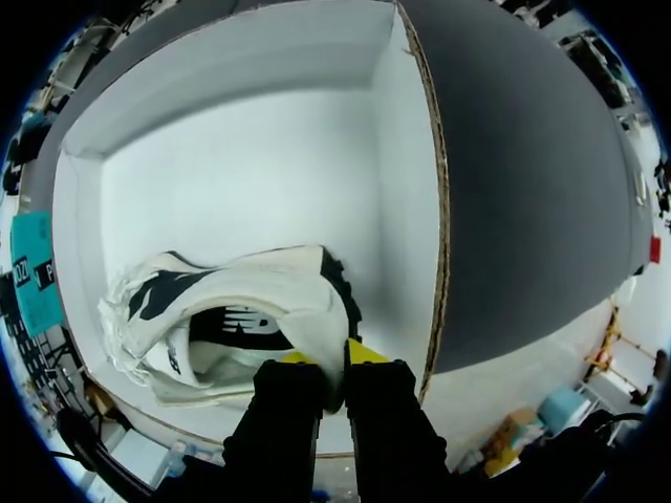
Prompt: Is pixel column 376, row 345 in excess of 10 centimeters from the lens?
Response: Yes

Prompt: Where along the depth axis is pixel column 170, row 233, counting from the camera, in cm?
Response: 17.6 centimeters

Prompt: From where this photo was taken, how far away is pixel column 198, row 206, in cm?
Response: 17.4 centimeters

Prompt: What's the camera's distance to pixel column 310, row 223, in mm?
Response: 179 millimeters

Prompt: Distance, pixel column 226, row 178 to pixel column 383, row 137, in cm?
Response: 13.9 centimeters

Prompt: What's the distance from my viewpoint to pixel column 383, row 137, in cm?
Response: 16.2 centimeters

